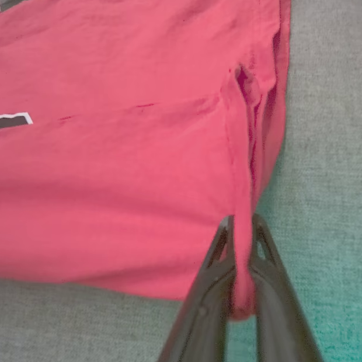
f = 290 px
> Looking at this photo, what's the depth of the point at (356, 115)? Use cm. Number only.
12.6
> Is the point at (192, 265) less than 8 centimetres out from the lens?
nope
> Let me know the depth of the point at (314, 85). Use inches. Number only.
5.6
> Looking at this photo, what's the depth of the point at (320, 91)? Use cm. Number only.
13.9
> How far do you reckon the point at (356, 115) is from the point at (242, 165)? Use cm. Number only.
6.4
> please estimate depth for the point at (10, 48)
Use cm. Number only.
24.0
